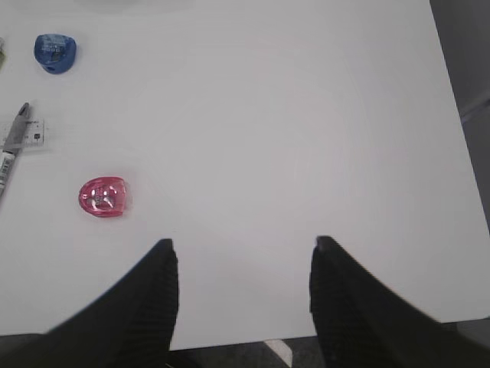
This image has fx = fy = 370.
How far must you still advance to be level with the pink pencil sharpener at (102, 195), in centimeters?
The forward offset of the pink pencil sharpener at (102, 195) from the gripper's fingertips along the gripper's pointing direction is 21.8 cm.
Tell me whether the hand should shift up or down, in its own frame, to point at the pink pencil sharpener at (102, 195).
For pointing at the pink pencil sharpener at (102, 195), the required vertical shift in the gripper's frame is down.
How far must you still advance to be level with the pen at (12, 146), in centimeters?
The forward offset of the pen at (12, 146) from the gripper's fingertips along the gripper's pointing direction is 24.9 cm.
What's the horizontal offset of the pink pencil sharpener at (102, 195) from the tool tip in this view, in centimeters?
The lateral offset of the pink pencil sharpener at (102, 195) from the gripper fingertips is 12.8 cm to the left.
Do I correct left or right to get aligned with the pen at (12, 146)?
To line up with the pen at (12, 146), the gripper must shift left.
